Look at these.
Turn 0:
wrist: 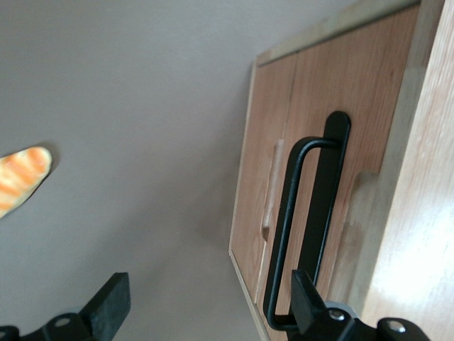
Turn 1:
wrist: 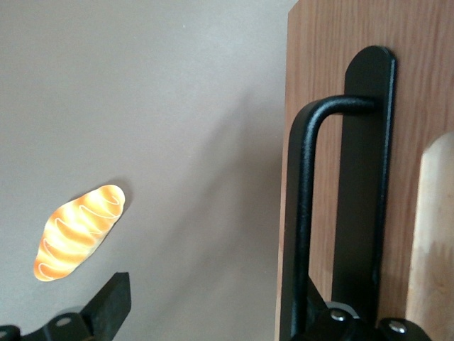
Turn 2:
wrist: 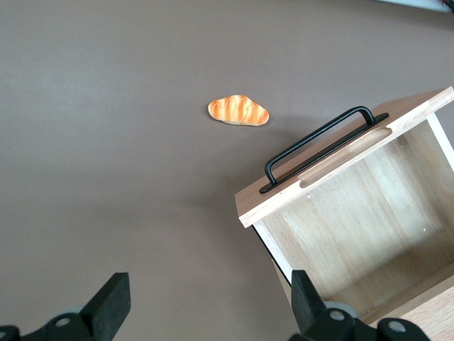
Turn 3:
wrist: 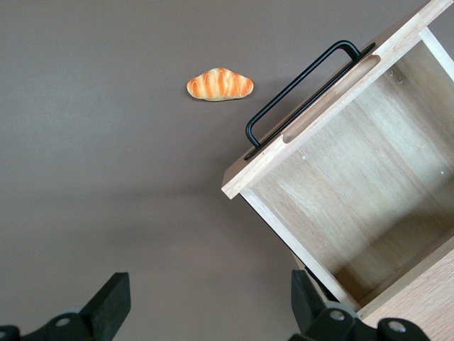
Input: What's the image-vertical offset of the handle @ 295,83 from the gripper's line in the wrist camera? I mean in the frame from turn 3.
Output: 131 millimetres up
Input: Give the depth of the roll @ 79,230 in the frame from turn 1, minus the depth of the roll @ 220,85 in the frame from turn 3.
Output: -236 millimetres
